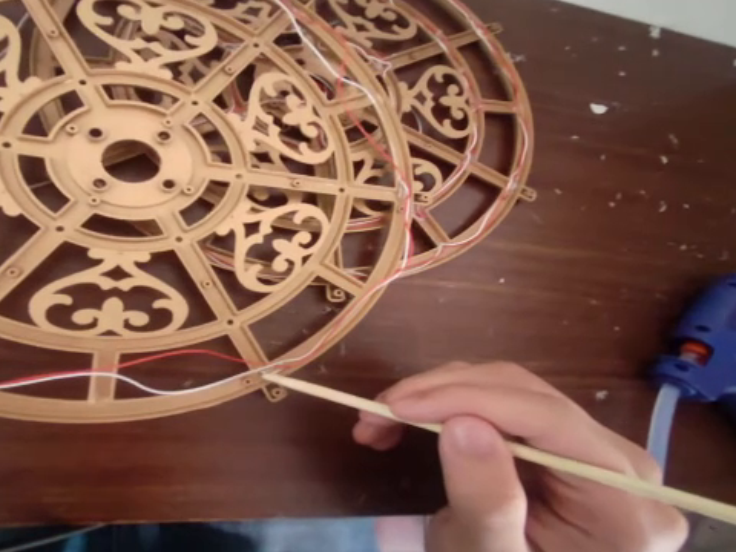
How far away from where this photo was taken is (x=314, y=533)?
0.360m

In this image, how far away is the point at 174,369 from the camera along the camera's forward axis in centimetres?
19.9

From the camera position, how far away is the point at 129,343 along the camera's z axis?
0.173 metres

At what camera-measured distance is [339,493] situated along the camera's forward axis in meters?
0.289

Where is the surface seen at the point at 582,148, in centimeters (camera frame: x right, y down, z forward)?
(12.2, -10.3, 33.4)

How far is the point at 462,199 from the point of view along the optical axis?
29.2cm

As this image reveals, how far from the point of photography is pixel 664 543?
169mm

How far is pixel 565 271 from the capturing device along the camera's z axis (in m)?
0.307

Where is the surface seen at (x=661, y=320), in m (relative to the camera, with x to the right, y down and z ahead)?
(0.157, 0.032, 0.332)

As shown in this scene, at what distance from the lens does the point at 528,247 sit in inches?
11.72

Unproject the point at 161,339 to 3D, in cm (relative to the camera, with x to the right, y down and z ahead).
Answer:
(-8.1, 3.3, 18.0)

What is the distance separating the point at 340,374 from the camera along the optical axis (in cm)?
22.8
